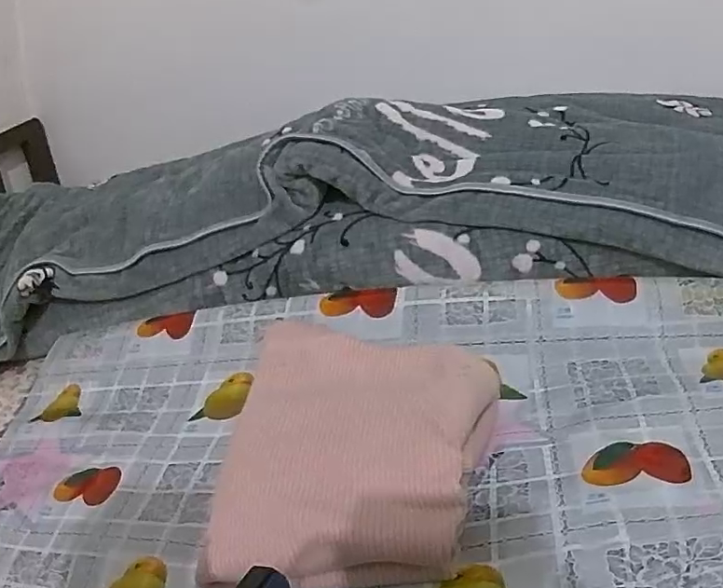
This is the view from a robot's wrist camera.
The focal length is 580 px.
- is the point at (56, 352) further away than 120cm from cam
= no
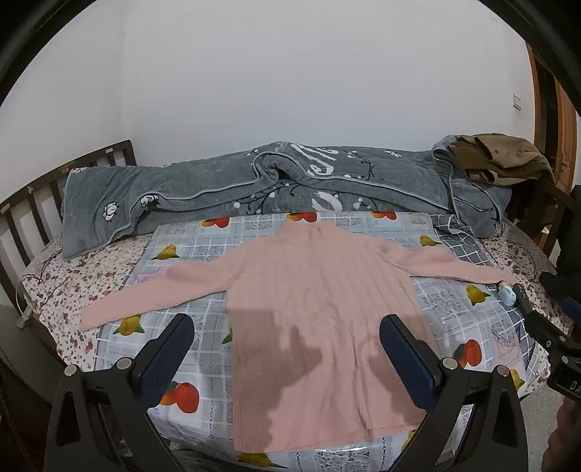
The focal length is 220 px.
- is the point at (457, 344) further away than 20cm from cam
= yes
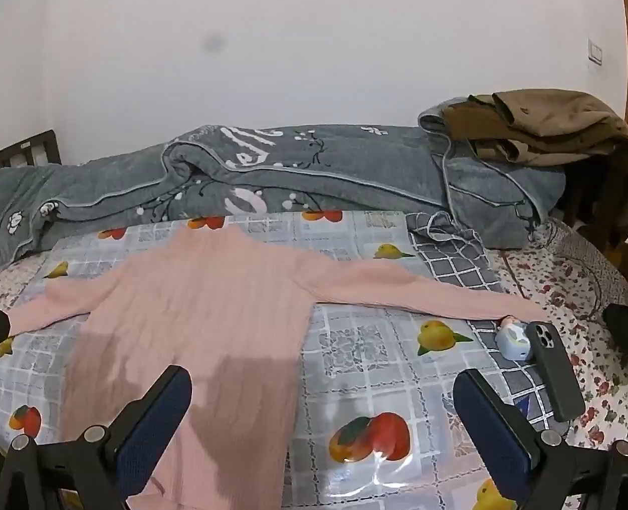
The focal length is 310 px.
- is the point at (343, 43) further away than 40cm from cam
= yes
